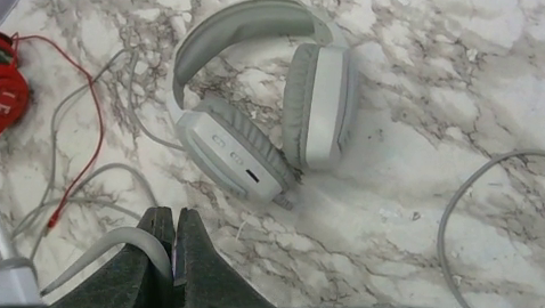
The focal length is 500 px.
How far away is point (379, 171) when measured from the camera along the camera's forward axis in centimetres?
46.1

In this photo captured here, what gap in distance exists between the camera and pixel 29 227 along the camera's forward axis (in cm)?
58.3

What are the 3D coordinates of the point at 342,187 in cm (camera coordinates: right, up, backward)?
(6.2, -3.1, -46.8)

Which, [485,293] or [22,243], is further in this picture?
[22,243]

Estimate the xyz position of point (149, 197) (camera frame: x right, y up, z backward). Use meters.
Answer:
(-0.136, -0.049, -0.534)

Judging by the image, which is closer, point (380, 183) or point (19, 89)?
point (380, 183)

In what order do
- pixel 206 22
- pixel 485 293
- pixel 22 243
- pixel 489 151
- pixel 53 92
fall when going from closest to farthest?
1. pixel 485 293
2. pixel 489 151
3. pixel 206 22
4. pixel 22 243
5. pixel 53 92

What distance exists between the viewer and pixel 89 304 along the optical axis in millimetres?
74

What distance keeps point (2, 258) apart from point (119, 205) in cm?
30.2

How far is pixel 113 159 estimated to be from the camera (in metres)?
0.568

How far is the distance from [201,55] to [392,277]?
279mm

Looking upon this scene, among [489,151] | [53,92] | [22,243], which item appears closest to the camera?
[489,151]

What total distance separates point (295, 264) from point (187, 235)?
1.179ft

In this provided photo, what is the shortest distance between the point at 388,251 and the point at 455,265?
5.2cm

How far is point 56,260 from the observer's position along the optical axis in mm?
556

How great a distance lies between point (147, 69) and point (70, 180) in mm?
168

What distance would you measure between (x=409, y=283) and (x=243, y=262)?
0.149 metres

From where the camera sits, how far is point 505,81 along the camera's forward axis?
0.448m

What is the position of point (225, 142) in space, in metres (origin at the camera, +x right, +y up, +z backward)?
(-0.041, 0.010, -0.417)

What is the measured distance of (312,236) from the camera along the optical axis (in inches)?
18.28

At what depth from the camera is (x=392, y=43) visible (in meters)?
0.492

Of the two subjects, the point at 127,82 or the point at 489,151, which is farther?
the point at 127,82

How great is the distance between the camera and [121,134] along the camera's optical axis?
575 mm
